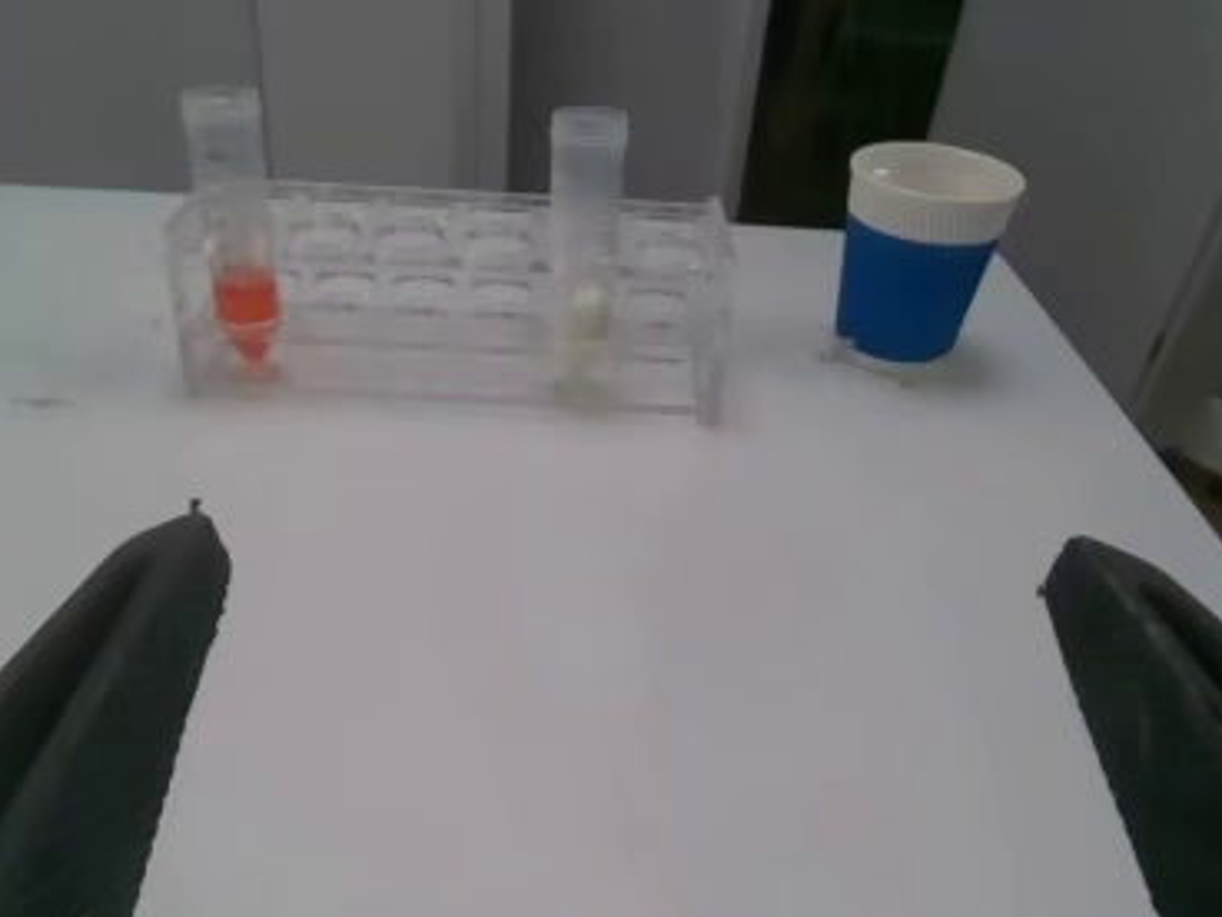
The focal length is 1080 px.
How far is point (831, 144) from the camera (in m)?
2.730
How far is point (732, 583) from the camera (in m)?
0.394
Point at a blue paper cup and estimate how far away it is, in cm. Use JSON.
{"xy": [934, 194], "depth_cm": 51.4}
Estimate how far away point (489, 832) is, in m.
0.305
